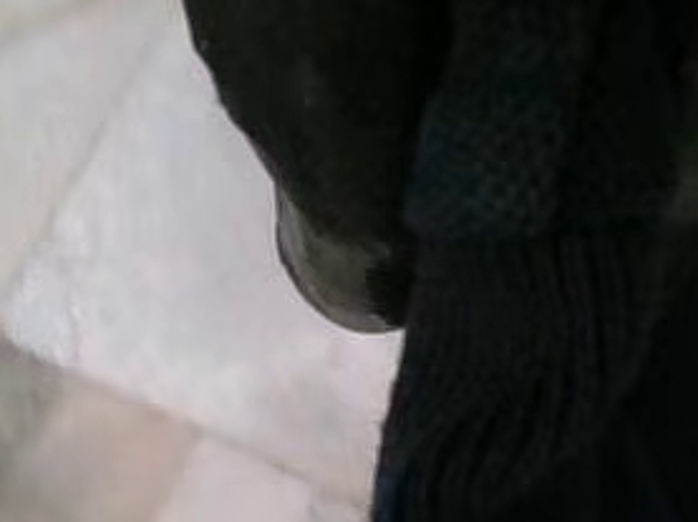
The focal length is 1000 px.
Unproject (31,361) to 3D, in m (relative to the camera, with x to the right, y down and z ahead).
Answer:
(-0.268, 0.086, 0.867)

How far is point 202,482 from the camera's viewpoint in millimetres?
794

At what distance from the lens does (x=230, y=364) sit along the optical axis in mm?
794

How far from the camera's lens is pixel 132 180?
0.843 m

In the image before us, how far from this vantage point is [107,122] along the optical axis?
857 mm

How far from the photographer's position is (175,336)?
0.815 meters

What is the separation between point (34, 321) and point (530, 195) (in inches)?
33.88

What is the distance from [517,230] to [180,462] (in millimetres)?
777

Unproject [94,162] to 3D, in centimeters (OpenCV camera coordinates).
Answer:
(-20.8, -7.9, 85.8)

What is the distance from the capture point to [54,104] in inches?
34.58

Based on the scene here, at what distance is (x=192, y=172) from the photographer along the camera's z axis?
822 millimetres

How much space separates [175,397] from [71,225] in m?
0.172

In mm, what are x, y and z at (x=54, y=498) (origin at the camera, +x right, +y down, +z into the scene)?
(-248, 200, 847)

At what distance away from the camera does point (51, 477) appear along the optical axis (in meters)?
0.850

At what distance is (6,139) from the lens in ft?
2.933
